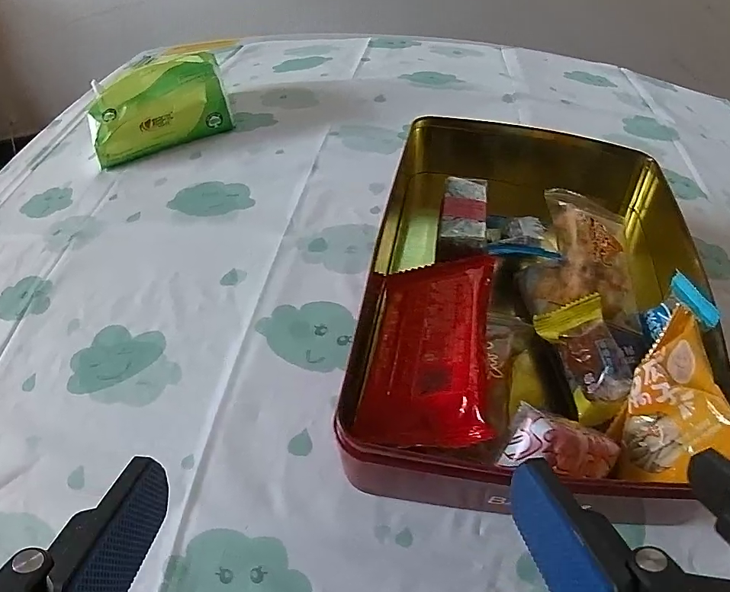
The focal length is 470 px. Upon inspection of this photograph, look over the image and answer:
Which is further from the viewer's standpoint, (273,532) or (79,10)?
(79,10)

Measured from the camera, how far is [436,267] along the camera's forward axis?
0.809ft

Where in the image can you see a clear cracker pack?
[586, 244]

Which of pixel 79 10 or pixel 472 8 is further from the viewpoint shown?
pixel 79 10

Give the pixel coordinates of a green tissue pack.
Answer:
(159, 110)

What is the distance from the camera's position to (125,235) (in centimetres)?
31.9

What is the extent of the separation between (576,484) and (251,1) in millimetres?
1382

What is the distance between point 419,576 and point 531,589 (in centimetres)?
4.9

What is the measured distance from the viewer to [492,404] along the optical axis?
0.191 m

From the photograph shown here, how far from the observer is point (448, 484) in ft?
0.564

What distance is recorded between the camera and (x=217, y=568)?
171 mm

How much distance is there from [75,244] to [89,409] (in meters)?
0.160

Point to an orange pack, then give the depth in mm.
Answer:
(678,404), 153 mm

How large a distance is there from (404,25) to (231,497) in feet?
4.038

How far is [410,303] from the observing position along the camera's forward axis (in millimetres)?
232

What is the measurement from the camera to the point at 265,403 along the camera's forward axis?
0.739 ft

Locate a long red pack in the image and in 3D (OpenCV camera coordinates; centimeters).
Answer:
(434,350), at (3.0, 2.3, 20.1)

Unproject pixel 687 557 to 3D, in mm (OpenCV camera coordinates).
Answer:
(155, 118, 157)

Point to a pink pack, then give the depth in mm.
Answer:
(560,446), 152 mm

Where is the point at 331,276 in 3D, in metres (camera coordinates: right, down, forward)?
(-0.020, -0.012, 0.279)

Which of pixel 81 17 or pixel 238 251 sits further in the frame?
pixel 81 17

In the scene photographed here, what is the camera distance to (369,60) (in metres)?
0.500
